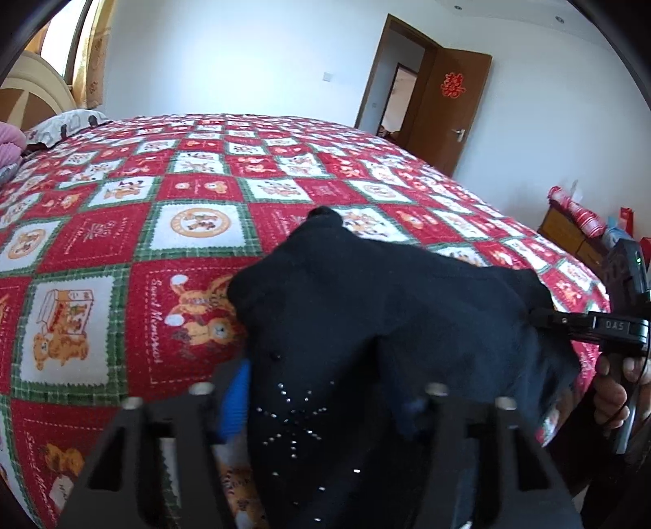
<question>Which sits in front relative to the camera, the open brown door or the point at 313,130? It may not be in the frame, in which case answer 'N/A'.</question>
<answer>point at 313,130</answer>
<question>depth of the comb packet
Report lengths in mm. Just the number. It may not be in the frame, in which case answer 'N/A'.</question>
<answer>N/A</answer>
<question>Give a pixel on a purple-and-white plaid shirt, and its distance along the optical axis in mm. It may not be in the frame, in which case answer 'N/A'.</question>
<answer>N/A</answer>
